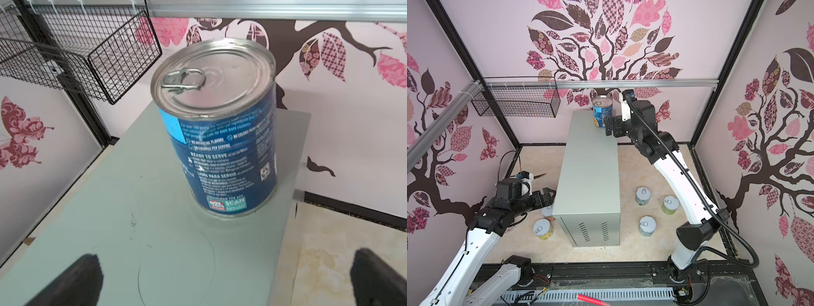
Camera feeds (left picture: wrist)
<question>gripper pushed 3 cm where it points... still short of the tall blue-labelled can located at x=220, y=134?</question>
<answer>yes</answer>
